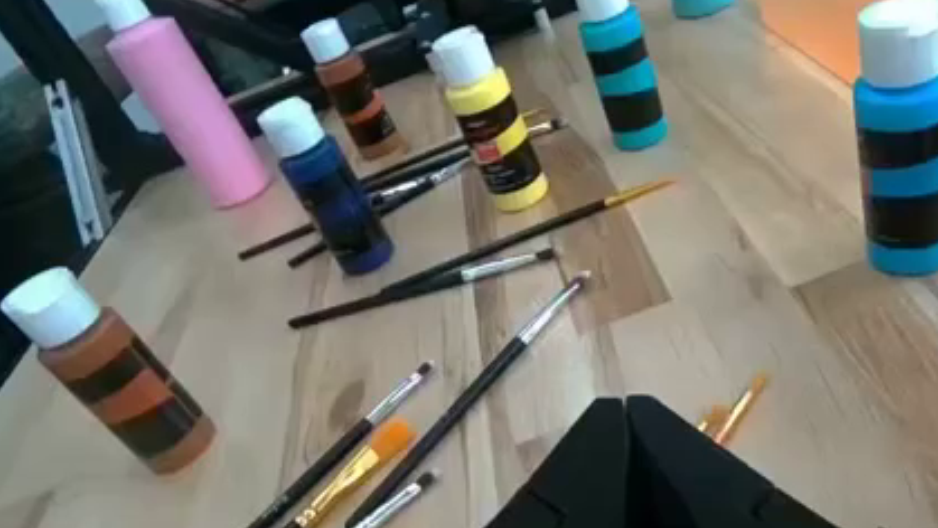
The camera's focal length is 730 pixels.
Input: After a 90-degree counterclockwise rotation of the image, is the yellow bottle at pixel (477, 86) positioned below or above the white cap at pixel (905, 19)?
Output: Below
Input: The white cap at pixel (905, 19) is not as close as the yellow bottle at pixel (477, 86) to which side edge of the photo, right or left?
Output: Left
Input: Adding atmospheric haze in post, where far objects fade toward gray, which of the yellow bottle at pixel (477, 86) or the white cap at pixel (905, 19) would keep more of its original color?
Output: The white cap
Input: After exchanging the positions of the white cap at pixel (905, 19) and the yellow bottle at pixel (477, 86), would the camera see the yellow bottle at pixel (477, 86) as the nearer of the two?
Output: Yes
